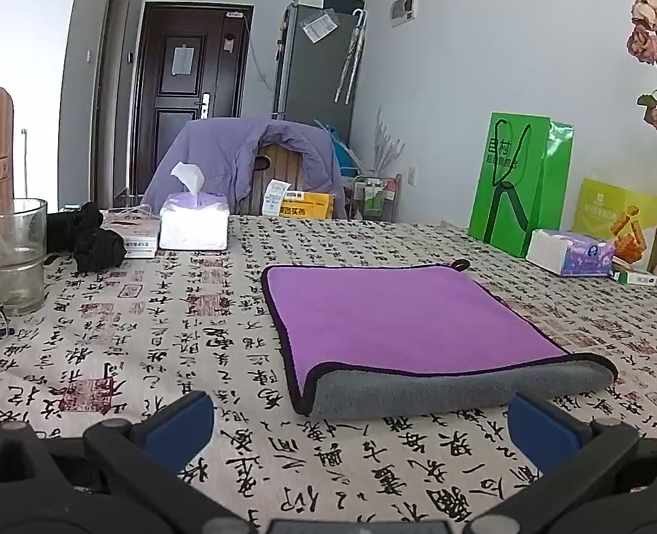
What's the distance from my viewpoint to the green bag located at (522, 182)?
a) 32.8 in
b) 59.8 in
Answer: a
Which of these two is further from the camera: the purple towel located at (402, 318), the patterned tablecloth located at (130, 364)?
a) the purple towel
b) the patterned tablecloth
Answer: a
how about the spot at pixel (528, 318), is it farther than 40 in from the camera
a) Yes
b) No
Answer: b
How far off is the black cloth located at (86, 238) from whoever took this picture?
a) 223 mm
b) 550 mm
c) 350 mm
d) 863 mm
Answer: b
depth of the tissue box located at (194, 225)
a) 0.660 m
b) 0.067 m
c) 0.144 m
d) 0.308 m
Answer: a
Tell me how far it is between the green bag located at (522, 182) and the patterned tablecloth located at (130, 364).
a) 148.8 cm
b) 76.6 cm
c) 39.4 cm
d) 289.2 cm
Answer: b
